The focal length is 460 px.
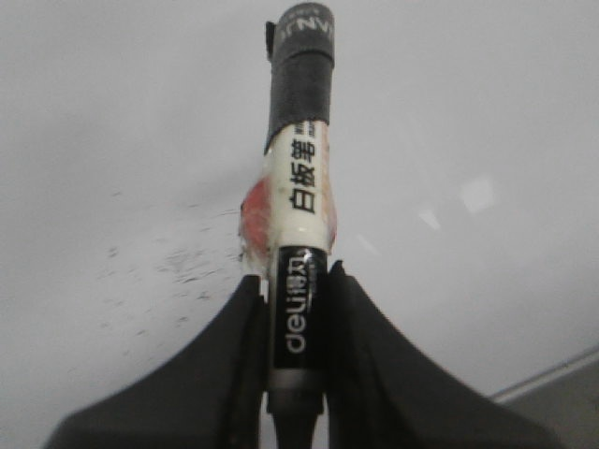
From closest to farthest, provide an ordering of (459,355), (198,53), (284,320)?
(284,320)
(198,53)
(459,355)

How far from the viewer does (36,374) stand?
1.031 feet

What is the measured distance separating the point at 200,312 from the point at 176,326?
2.0 cm

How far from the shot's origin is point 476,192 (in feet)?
1.046

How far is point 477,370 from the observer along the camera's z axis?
40.1 centimetres

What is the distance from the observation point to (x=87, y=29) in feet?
0.747

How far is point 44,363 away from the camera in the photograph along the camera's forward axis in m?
0.312

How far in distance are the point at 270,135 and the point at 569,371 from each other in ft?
1.384

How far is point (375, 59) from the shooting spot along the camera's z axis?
264 millimetres

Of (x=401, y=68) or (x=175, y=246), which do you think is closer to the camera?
(x=401, y=68)

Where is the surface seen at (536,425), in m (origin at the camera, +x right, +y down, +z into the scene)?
(0.033, 0.031, 0.064)

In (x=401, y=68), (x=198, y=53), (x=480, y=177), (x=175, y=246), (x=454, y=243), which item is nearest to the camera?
(x=198, y=53)

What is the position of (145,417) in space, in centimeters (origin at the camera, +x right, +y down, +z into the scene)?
(-2.0, 2.8, 6.0)

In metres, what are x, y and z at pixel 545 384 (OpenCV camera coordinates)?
(0.224, 0.166, 0.424)

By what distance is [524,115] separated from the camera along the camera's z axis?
11.78 inches

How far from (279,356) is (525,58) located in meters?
0.257

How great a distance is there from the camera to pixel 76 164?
256 millimetres

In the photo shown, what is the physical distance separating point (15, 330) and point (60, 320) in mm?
28

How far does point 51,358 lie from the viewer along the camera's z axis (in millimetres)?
311

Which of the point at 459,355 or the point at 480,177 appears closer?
the point at 480,177

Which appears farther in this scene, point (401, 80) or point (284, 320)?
point (401, 80)

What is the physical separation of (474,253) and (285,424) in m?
0.272

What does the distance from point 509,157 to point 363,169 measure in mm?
102
